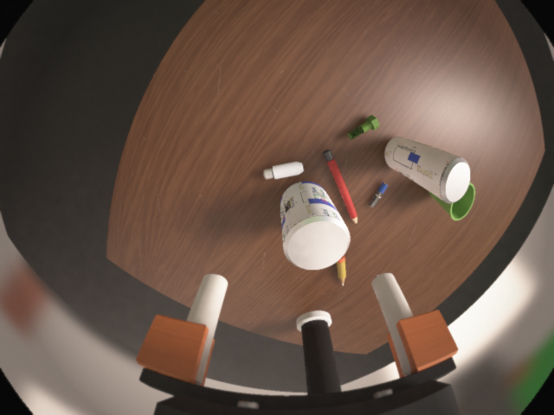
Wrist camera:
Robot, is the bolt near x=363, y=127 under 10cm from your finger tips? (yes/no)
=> no
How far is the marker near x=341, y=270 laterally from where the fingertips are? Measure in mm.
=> right: 104mm
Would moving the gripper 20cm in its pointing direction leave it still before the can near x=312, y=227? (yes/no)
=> no
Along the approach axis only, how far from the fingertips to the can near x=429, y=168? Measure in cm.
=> 11.1cm
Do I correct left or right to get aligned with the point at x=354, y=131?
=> right
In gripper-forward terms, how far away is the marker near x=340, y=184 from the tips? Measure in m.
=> 0.202m
